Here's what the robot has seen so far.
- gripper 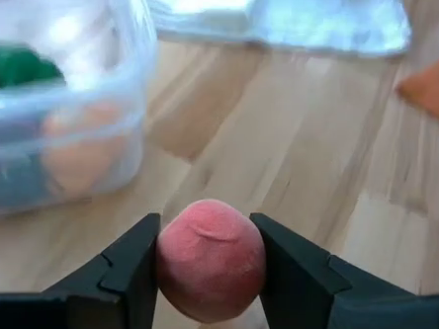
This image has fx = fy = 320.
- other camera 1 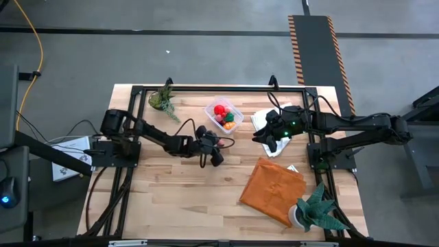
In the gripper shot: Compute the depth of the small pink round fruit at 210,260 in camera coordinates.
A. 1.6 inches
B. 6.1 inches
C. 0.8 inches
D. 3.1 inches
D. 3.1 inches
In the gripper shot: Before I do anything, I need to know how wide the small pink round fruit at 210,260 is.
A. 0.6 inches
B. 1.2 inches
B. 1.2 inches
